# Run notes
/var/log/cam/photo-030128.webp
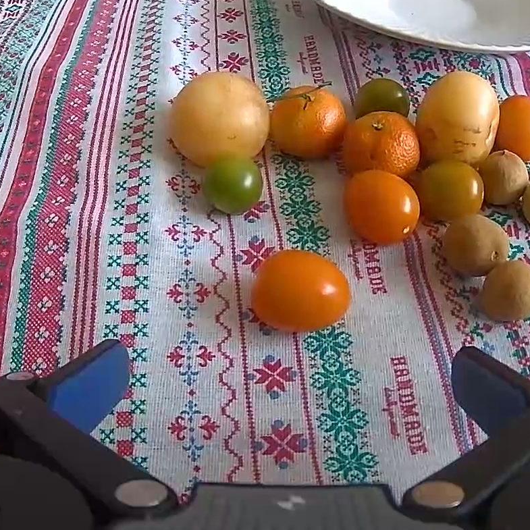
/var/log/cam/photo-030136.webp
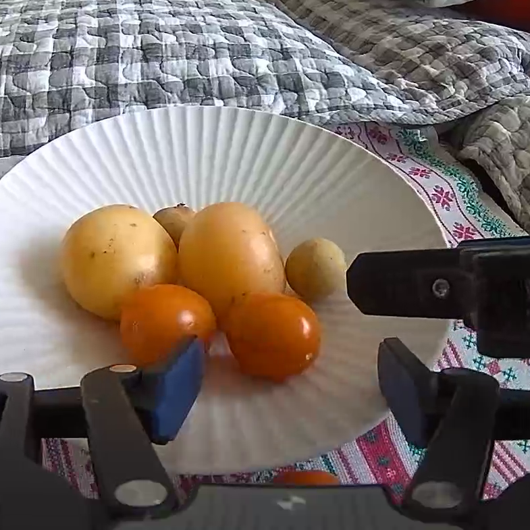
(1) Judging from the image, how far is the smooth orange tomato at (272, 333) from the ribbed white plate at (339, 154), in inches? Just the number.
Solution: 5.2
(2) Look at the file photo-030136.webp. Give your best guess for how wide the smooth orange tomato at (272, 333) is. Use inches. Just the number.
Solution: 1.3
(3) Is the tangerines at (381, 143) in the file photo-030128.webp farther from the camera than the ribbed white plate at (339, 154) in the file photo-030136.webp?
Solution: no
